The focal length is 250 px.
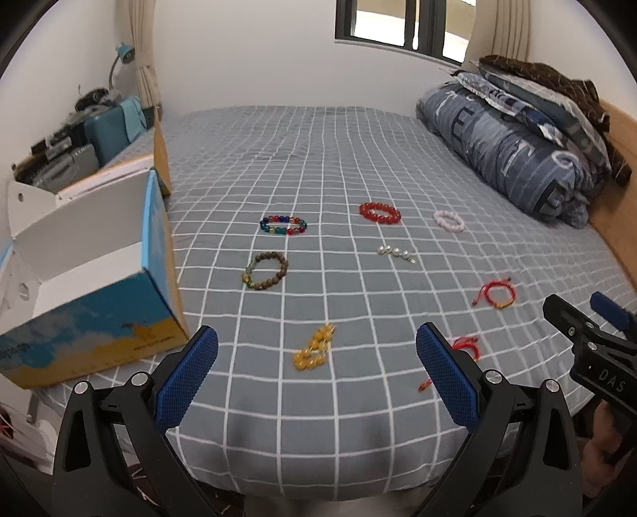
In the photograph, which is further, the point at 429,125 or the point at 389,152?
the point at 429,125

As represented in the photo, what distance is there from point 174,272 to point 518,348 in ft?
1.559

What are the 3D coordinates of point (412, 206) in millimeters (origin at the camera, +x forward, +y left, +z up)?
(477, -201, 115)

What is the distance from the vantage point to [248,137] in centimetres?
82.5

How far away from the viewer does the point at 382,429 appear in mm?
173

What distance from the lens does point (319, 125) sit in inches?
36.03

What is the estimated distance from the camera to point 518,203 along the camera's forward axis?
0.546 m

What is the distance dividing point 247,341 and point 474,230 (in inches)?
18.10

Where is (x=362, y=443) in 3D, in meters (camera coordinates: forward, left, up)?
(0.165, -0.039, -0.157)

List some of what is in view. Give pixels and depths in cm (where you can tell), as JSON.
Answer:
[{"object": "yellow bead bracelet", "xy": [315, 348]}, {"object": "brown bead bracelet", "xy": [265, 271]}, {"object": "cluttered shelf", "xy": [72, 139]}, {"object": "grey checked bed sheet", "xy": [319, 418], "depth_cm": 18.2}]

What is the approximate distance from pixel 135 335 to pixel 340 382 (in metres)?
0.205

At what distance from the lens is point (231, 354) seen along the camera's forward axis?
0.227 m

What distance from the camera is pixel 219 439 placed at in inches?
6.34

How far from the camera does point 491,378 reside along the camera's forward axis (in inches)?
2.37

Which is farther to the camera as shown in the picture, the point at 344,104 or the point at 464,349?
the point at 344,104

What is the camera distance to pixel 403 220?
42.7 cm

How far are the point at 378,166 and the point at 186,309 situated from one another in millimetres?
623

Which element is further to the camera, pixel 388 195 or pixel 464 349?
pixel 388 195
